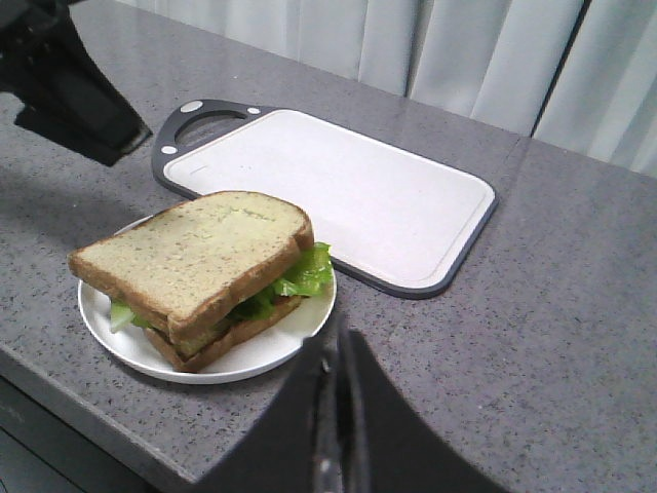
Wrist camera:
* **the point at (165, 417) depth:** 30.5 centimeters
* **the point at (489, 463) distance from viewpoint:** 30.8 centimeters
* **direct distance the point at (66, 131)–the point at (165, 417):** 19.9 centimeters
* **the point at (266, 200) distance from the point at (559, 52):** 48.5 centimeters
* **the point at (266, 200) distance from lens:** 39.1 centimeters
* **the point at (66, 131) observed depth:** 34.4 centimeters
